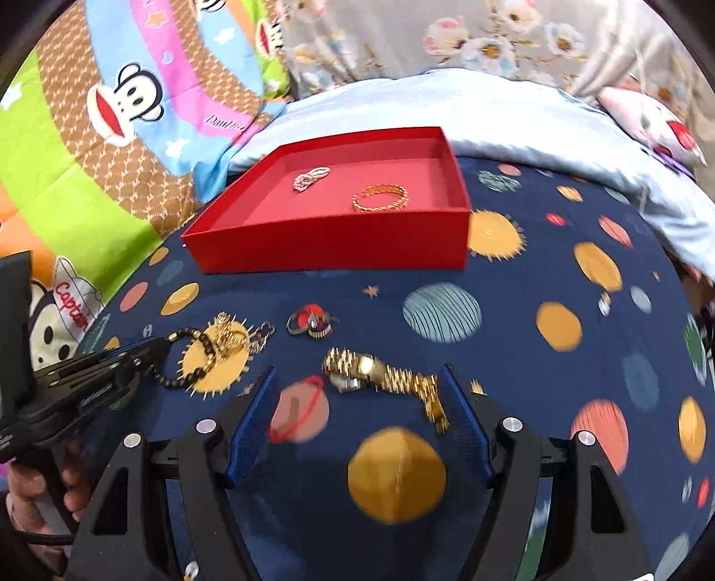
Guess how far the surface at <455, 110> is from the lens. Use mm. Roughly is fine. Format: JSON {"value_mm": 439}
the surface at <132, 390> or the surface at <207, 450> nearer to camera
Format: JSON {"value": "surface at <207, 450>"}
How far back from the lens is the surface at <278, 193>, in mm? Roughly is fine. Format: JSON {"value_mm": 341}
i need the depth for the surface at <148, 208>
Use mm. Roughly is fine. Format: JSON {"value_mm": 336}
the depth at the surface at <476, 333>, in mm? Roughly is fine. Format: JSON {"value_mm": 155}
